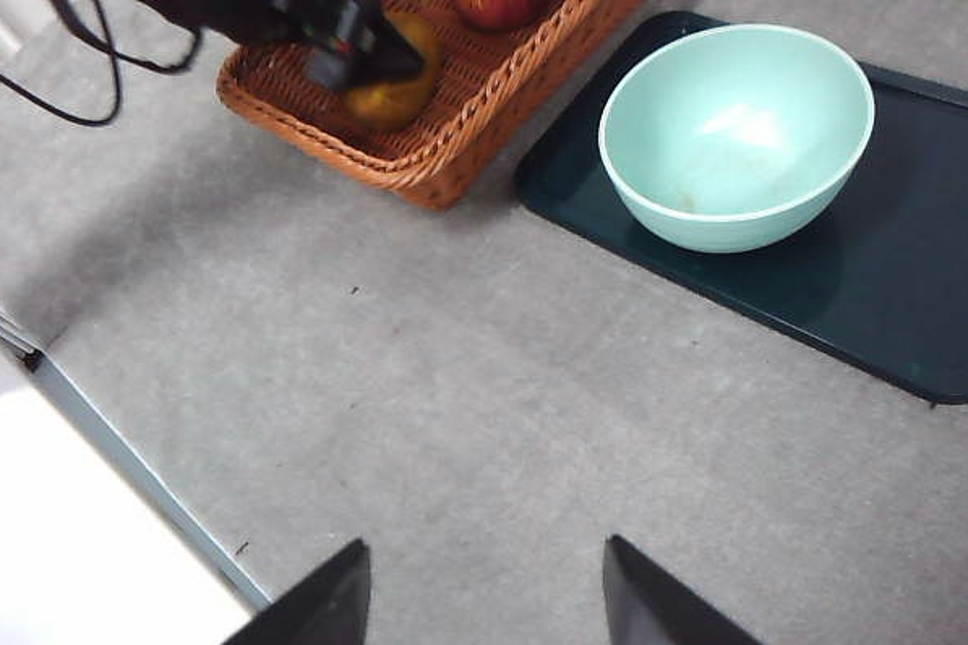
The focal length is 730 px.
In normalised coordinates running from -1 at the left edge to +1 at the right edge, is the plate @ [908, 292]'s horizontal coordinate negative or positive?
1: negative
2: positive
2: positive
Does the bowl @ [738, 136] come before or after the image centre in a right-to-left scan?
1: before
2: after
1: before
